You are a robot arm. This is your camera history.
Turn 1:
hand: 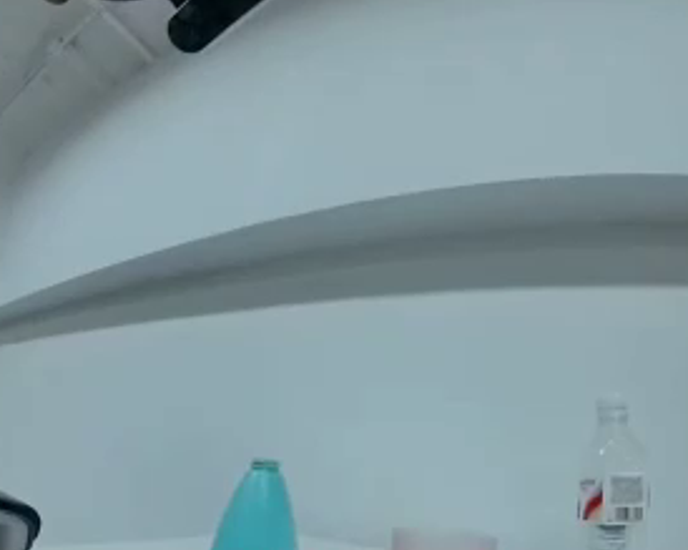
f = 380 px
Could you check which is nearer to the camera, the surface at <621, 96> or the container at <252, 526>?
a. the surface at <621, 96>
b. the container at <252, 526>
b
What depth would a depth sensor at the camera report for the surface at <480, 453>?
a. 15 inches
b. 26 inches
b
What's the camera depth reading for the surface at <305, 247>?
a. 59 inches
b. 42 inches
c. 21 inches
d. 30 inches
b
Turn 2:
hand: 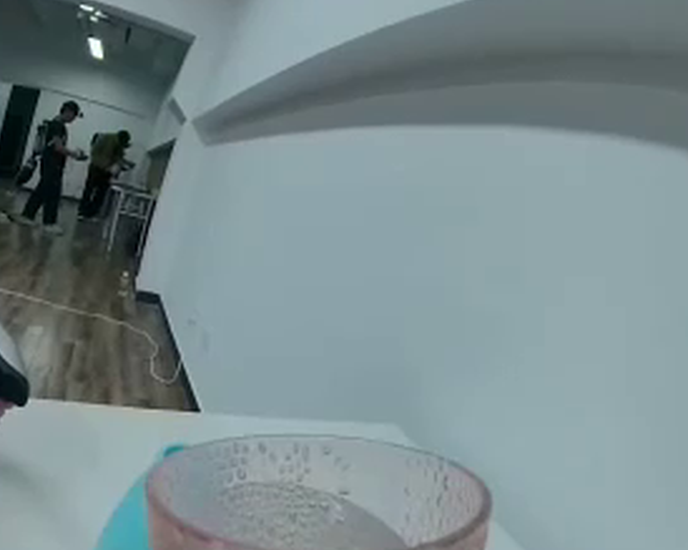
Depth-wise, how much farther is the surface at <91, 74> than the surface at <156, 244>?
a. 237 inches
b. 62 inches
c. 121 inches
b
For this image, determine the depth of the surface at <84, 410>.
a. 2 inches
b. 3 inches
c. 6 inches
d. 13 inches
d
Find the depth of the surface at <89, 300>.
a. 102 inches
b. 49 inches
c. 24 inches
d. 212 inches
a
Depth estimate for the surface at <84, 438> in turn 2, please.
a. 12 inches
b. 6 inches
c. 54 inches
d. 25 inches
a
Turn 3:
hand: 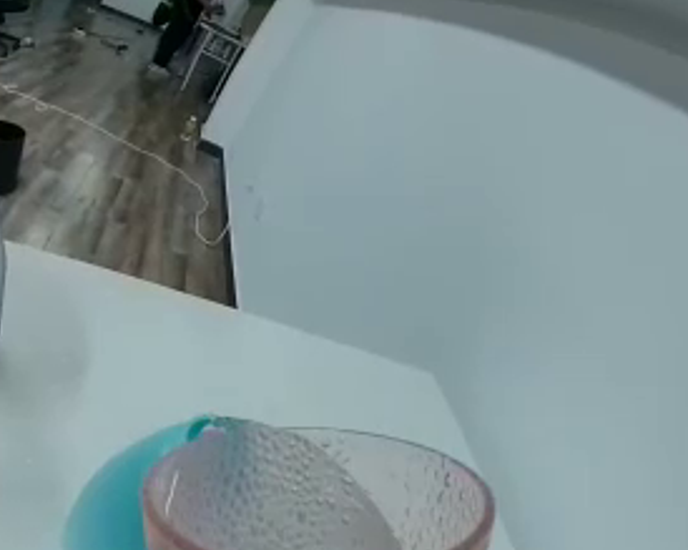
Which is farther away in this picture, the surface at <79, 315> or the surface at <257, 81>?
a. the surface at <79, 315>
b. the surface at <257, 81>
b
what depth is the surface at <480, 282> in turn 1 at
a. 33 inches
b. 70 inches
a
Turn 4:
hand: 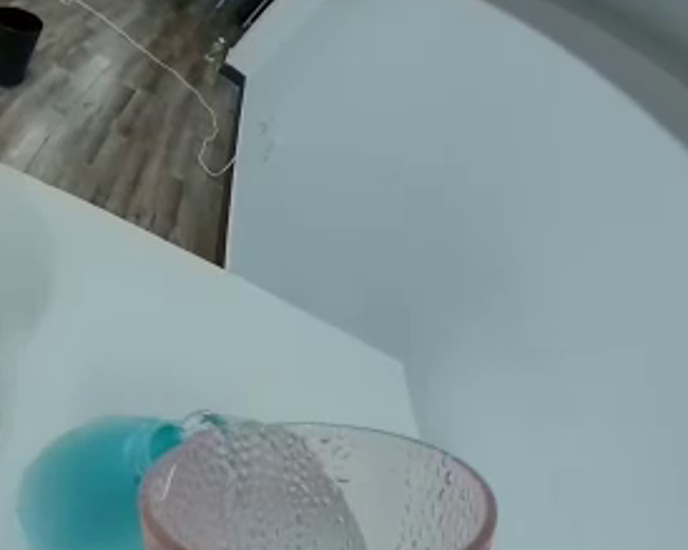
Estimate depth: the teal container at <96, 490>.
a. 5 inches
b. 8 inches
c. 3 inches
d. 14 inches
a
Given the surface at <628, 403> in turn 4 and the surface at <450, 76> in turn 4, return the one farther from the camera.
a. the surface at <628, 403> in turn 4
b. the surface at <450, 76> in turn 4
b
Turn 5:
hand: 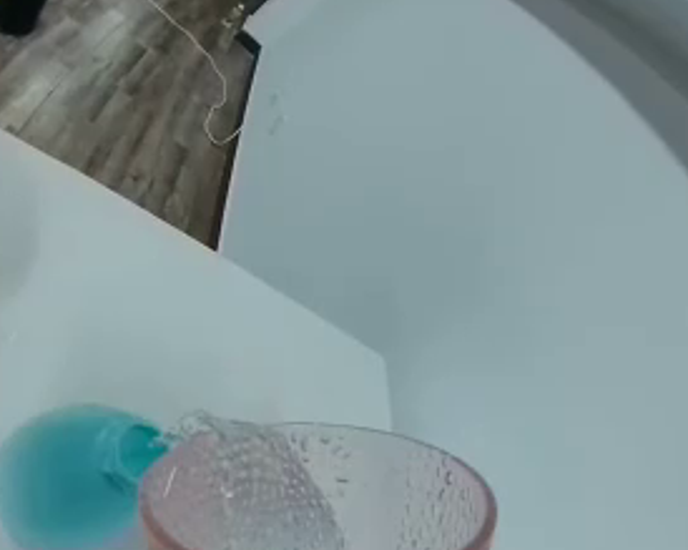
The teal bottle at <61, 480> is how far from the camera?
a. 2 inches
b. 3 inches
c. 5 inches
c
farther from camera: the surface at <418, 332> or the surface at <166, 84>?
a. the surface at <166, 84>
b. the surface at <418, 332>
a
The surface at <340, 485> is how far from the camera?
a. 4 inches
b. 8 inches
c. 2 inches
a
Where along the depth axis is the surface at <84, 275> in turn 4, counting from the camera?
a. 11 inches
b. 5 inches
a
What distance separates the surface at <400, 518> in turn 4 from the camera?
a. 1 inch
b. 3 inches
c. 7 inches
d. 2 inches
b
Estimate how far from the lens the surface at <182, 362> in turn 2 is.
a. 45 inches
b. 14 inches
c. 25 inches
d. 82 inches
d
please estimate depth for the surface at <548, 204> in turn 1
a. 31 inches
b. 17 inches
a
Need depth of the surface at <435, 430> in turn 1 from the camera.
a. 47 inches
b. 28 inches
b
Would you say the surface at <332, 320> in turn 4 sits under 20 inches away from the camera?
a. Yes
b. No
b
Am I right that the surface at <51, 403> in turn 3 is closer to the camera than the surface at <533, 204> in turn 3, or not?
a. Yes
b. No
a
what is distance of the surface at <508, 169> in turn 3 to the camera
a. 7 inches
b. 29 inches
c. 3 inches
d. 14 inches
b
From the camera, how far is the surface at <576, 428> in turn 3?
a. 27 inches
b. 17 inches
b
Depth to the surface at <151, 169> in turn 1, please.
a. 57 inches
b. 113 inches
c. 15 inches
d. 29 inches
a
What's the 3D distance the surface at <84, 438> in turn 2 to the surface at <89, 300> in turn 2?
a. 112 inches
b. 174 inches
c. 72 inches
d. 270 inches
a
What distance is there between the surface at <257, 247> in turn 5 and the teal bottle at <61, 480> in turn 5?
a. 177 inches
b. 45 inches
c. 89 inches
b
